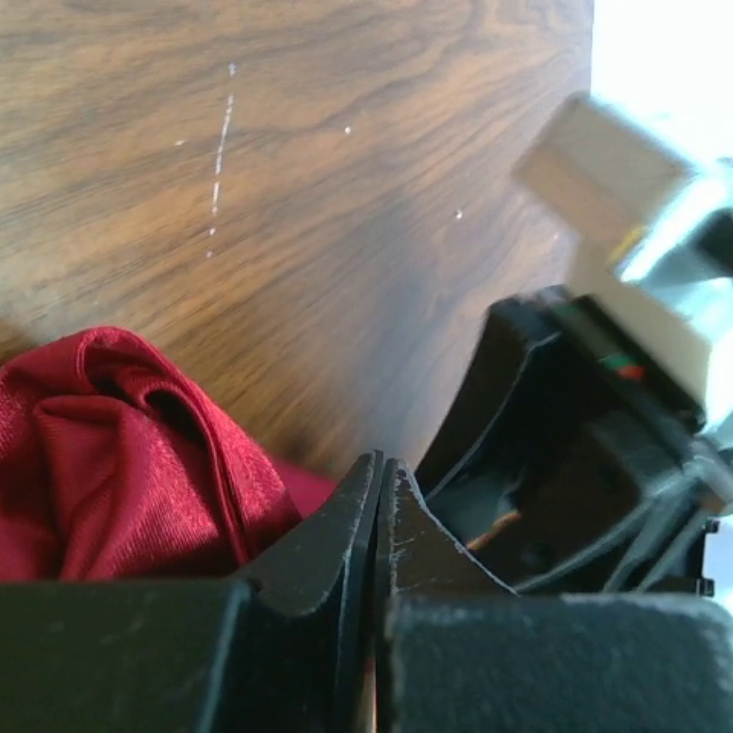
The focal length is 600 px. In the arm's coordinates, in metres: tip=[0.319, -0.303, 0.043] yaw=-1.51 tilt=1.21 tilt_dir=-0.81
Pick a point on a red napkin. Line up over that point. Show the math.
Red napkin: pixel (103, 469)
Where the gripper would land: (262, 447)
Offset right in the image ≈ -0.061 m
Offset up in the image ≈ 0.018 m, after correcting for the viewing angle (in raw pixels, the point is below the landing spot)
Image right, in the arm's axes = (cos(yaw), sin(yaw)) = (cos(-1.51), sin(-1.51)) = (0.061, -0.998)
Image up, in the arm's axes = (-sin(yaw), cos(yaw)) = (0.998, 0.061)
Move = offset right × image right + offset up × image up = -0.061 × (0.061, -0.998) + 0.018 × (0.998, 0.061) = (0.014, 0.062) m
Goal = tip + move = (0.319, -0.303) + (0.014, 0.062) = (0.333, -0.241) m
Length of the move = √(0.014² + 0.062²) = 0.064 m
Lined up to begin with (within 0.02 m)? 0.064 ≥ 0.02, so no
